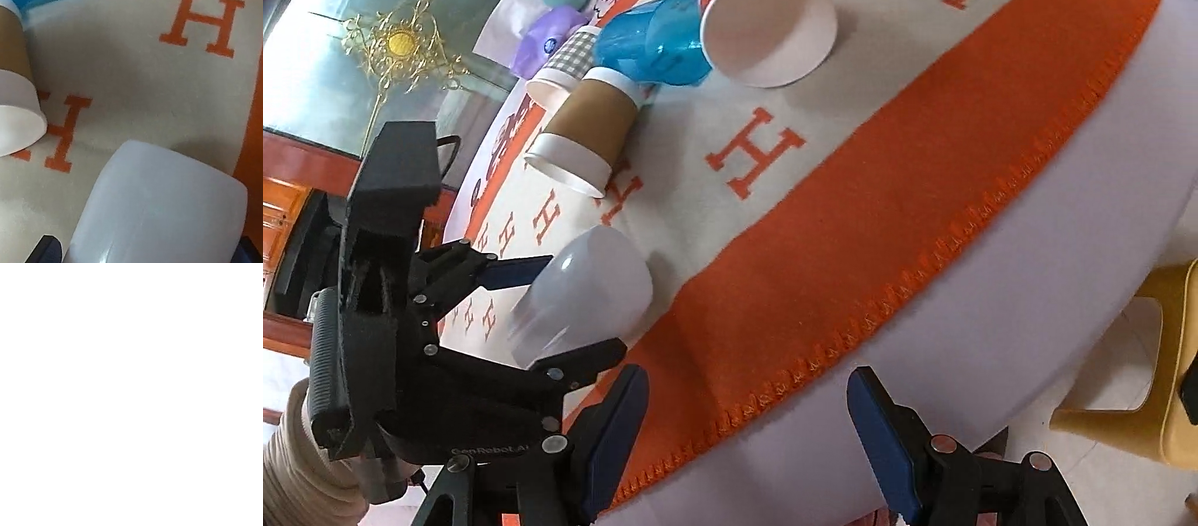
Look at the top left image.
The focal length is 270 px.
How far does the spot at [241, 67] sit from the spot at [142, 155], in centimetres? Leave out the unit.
8.6
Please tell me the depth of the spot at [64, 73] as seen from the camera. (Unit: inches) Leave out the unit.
6.3
